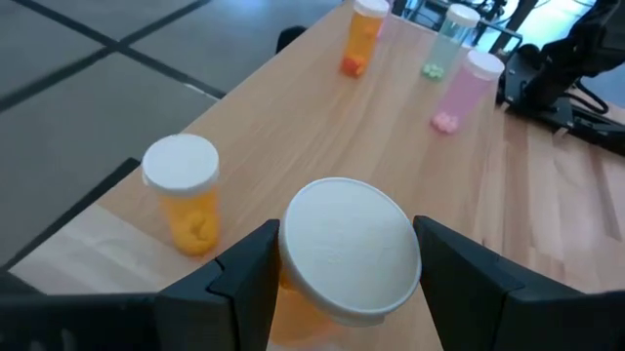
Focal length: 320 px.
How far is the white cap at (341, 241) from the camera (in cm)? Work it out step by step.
Real size ≈ 4.4 cm
Endpoints: (296, 196), (403, 303)
Size in pixels = √((403 − 296)² + (303 − 196)²) = 151 px
Distance from the camera = focal length × real size ÷ size in pixels = 320 × 4.4 ÷ 151 = 9.3 cm
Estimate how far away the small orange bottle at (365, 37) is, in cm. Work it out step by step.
Real size ≈ 2.3 cm
Endpoints: (348, 34), (376, 40)
Size in pixels = √((376 − 348)² + (40 − 34)²) = 29 px
Distance from the camera = focal length × real size ÷ size in pixels = 320 × 2.3 ÷ 29 = 25.4 cm
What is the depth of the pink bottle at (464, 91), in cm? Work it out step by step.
Real size ≈ 2.5 cm
Endpoints: (450, 82), (479, 101)
Size in pixels = √((479 − 450)² + (101 − 82)²) = 35 px
Distance from the camera = focal length × real size ÷ size in pixels = 320 × 2.5 ÷ 35 = 22.9 cm
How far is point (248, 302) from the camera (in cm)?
7.1
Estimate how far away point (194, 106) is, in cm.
153.9
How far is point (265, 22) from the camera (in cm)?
216.2
